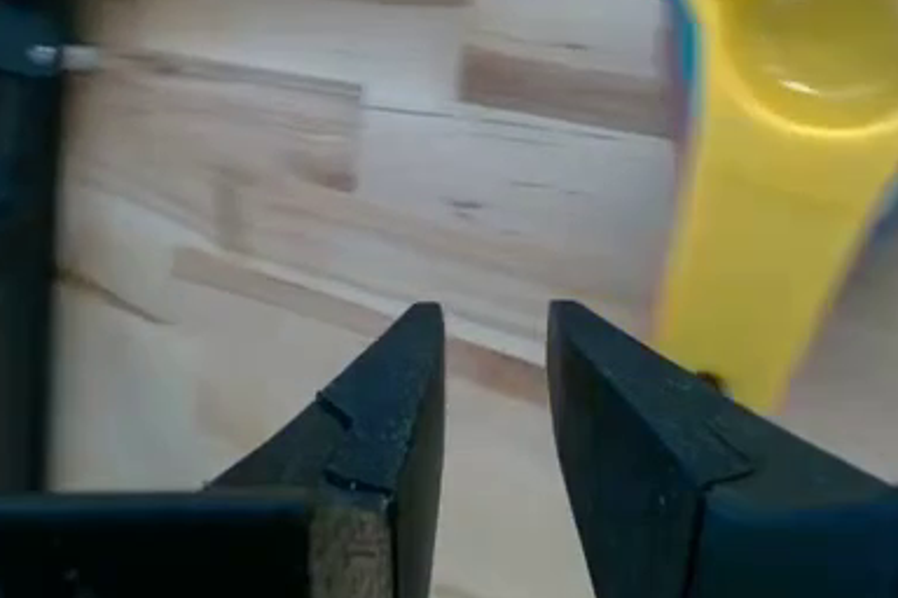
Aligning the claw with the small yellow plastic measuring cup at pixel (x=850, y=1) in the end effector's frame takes 8.1 centimetres right and 3.9 centimetres up.
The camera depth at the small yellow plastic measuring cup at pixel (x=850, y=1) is 16.4 centimetres.
